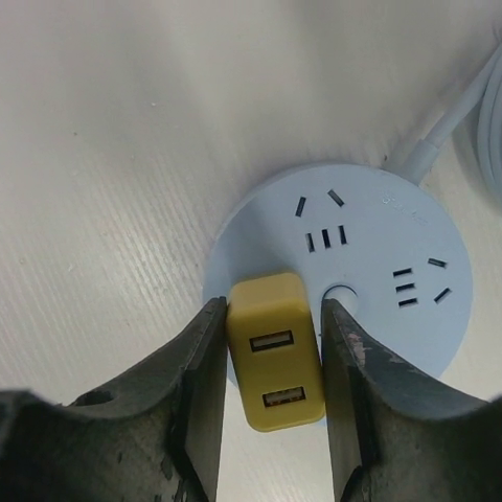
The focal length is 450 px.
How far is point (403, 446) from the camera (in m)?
0.054
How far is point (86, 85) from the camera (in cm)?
18.2
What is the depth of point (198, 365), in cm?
9.1
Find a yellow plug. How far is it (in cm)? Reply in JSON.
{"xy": [270, 329], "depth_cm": 12.8}
